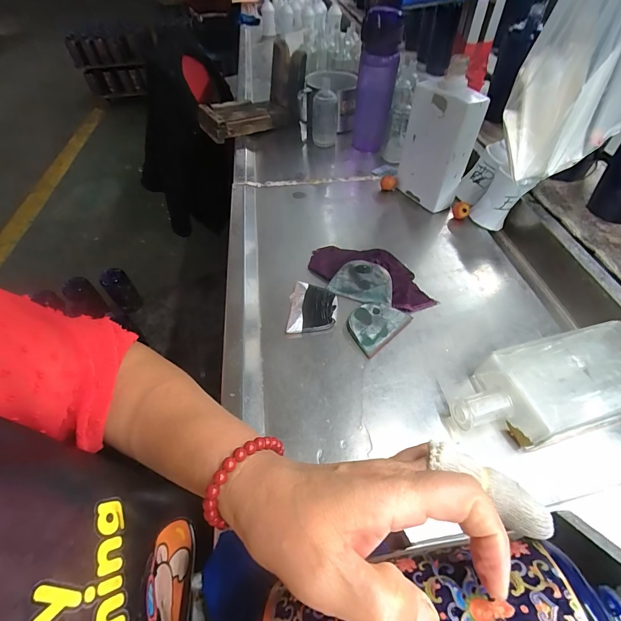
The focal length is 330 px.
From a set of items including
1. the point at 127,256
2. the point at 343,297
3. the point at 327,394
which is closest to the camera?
the point at 327,394

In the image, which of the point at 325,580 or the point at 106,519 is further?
the point at 106,519

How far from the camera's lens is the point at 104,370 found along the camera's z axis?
0.832 ft

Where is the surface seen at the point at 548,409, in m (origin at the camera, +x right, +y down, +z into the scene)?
(0.218, 0.090, 0.302)

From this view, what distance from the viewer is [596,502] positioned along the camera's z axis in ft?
0.852

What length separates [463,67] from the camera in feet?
1.524

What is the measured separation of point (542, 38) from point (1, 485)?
20.51 inches

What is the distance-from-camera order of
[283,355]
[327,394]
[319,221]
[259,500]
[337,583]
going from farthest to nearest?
[319,221] > [283,355] > [327,394] > [259,500] > [337,583]

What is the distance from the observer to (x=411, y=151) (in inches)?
22.30

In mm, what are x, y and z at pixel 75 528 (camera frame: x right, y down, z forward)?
(-126, 116, 176)

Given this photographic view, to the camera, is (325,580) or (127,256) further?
(127,256)

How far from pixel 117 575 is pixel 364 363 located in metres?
0.277

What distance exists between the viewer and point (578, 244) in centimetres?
46.8

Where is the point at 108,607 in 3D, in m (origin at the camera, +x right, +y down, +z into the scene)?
(-0.108, 0.159, 0.176)

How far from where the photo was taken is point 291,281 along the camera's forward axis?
18.56 inches

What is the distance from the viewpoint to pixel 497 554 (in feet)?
0.469

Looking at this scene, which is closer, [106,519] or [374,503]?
[374,503]

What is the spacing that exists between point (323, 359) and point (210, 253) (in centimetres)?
121.8

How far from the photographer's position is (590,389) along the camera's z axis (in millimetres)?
314

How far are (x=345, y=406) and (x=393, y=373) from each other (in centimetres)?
7.0

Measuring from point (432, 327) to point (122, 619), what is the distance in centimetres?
38.1

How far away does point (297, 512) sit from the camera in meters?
0.152

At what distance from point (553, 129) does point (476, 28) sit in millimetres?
270
